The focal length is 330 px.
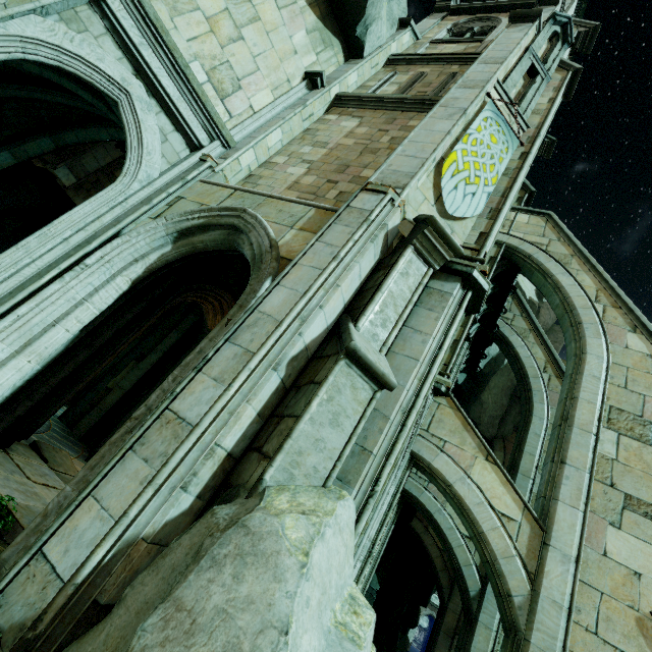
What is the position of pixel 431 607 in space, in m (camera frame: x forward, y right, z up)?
(43.75, 14.15, -37.80)

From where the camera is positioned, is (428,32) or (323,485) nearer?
(323,485)

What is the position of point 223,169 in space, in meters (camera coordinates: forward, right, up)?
(7.14, -2.24, 3.43)

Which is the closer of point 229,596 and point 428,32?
point 229,596

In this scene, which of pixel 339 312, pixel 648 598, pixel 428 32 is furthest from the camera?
pixel 428 32

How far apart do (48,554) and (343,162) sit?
7.87 m

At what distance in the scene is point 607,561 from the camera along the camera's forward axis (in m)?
6.26

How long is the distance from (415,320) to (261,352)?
263 centimetres

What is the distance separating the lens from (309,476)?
3.31m

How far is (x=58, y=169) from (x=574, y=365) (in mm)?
18146

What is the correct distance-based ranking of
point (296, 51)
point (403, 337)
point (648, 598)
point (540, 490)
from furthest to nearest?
point (296, 51), point (540, 490), point (648, 598), point (403, 337)

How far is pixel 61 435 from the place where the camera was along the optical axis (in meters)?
8.51

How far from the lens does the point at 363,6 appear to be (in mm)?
9438

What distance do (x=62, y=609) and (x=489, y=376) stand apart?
1893 cm

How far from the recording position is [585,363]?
8.66 m

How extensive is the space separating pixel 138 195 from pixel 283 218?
312 centimetres

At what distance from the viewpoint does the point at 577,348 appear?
9.09 meters

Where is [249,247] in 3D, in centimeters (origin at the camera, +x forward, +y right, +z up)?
(544, -128, 132)

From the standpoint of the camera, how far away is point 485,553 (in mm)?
6703

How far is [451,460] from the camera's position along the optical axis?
25.6ft

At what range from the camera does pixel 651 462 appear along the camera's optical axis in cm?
715

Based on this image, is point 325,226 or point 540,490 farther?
point 540,490

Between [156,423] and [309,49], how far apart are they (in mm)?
10755
